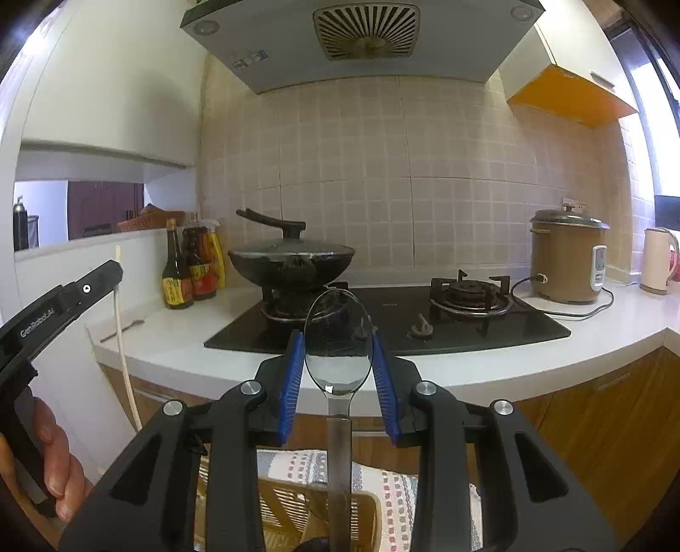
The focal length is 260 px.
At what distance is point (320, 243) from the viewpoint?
587 millimetres

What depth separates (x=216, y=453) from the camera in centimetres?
4.9

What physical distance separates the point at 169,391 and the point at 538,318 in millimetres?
782

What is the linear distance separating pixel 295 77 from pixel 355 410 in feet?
3.328

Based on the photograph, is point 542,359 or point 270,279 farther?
point 270,279

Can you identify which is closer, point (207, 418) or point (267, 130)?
point (207, 418)

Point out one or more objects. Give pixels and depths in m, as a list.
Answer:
- shiny metal spoon (339, 344): 0.128 m

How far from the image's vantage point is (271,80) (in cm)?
72.5

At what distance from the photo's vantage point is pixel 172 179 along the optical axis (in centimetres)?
88.3

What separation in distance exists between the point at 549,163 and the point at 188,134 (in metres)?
1.426

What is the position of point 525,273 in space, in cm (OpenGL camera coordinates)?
(69.3, 1.0, -79.1)

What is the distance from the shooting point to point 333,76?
0.748 m

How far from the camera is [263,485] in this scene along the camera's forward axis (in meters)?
0.154

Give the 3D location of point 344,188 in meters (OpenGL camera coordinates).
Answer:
(0.020, 0.296, -0.848)

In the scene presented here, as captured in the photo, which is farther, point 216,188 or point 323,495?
point 216,188

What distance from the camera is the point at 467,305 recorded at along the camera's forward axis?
546 mm

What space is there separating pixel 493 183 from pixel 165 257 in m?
1.166

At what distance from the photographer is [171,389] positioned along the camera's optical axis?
388mm
